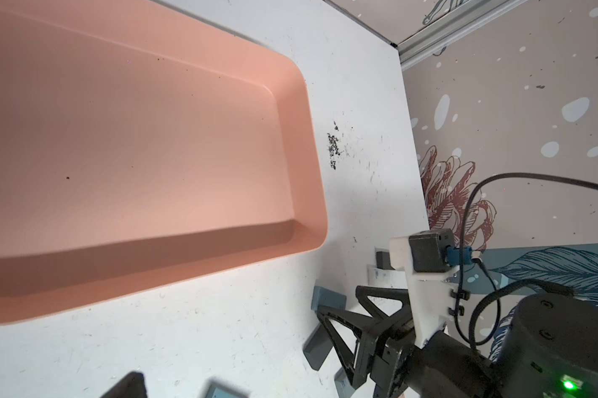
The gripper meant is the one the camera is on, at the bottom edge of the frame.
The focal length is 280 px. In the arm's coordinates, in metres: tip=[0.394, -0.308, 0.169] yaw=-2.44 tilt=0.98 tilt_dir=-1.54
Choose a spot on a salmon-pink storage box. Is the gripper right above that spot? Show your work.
Salmon-pink storage box: pixel (123, 151)
Where the gripper would land: (136, 339)
Gap right in the picture ≈ -0.025 m
Gap up in the picture ≈ 0.126 m
Picture right, in the arm's axes = (cos(yaw), sin(yaw)) = (cos(-2.44), sin(-2.44)) = (-0.764, -0.645)
Picture up, in the arm's axes = (-sin(yaw), cos(yaw)) = (0.645, -0.764)
Move = gap right × picture right + gap up × picture up = -0.025 × (-0.764, -0.645) + 0.126 × (0.645, -0.764) = (0.100, -0.080) m
Target = tip + move = (0.394, -0.308) + (0.100, -0.080) = (0.494, -0.388) m
Length of the move = √(0.100² + (-0.080)²) = 0.128 m
Lined up (within 0.02 m)? 0.128 ≥ 0.02, so no
